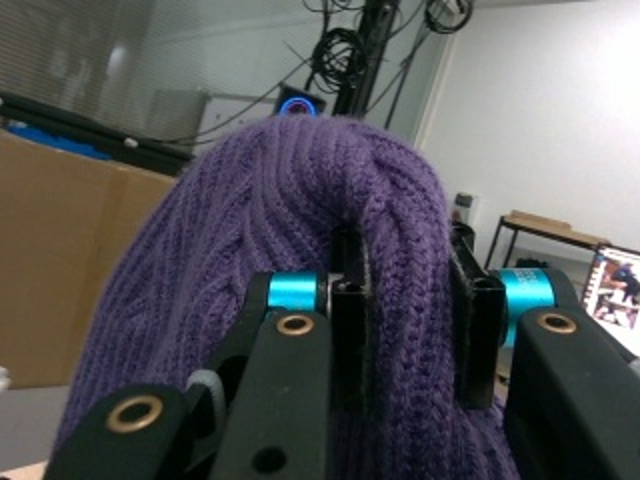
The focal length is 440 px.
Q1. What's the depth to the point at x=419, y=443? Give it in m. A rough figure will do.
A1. I'd say 0.08 m.

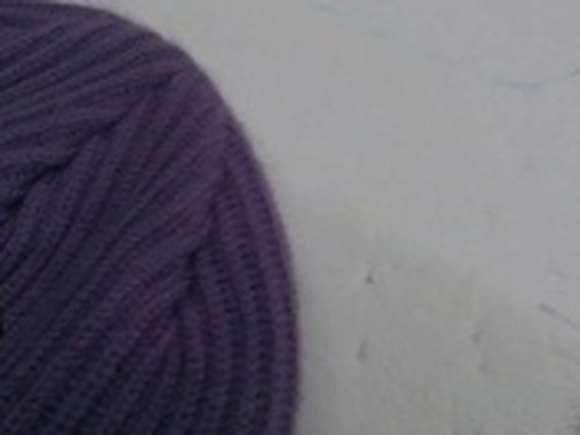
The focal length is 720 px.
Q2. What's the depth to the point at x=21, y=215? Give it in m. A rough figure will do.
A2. I'd say 0.17 m.

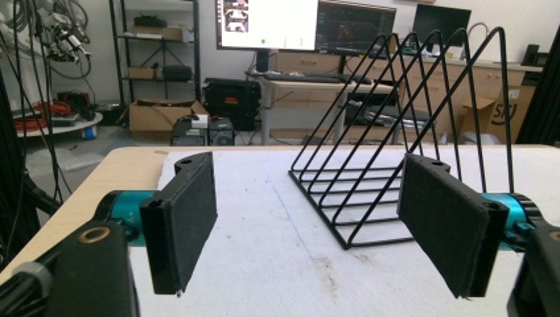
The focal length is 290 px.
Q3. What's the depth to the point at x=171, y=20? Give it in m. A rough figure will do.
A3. I'd say 2.86 m.

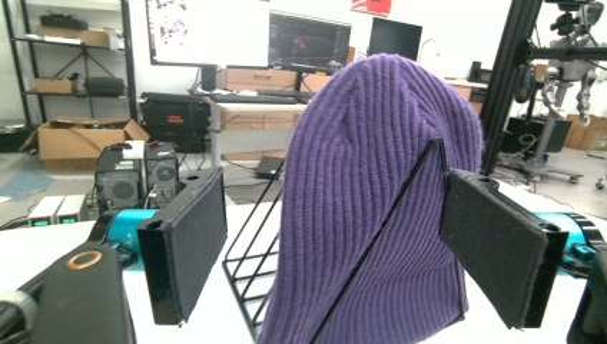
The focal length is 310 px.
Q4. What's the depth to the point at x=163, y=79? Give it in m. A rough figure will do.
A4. I'd say 2.84 m.

